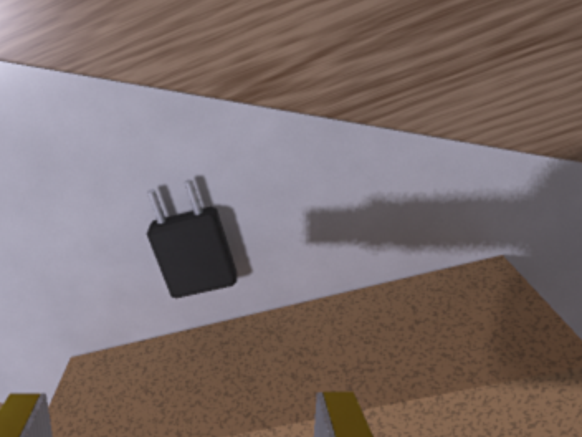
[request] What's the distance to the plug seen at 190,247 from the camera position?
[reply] 0.243 m
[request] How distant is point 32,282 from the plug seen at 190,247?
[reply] 0.097 m
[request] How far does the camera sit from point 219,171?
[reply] 0.242 m
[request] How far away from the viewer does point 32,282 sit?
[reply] 0.259 m
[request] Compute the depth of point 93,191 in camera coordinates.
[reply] 0.240 m
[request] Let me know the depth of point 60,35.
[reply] 0.209 m
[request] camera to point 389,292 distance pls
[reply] 0.270 m
